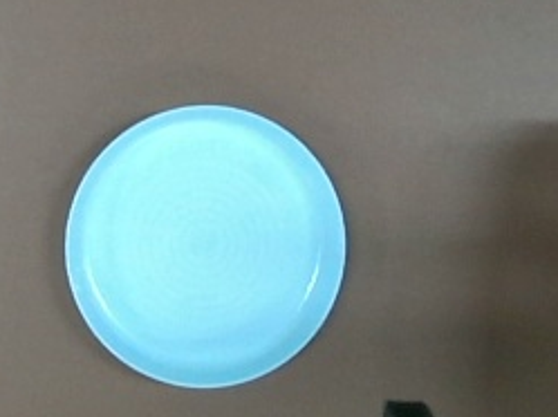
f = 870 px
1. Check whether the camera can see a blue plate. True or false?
True.
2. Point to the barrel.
The camera can't see the barrel from here.
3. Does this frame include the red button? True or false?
False.
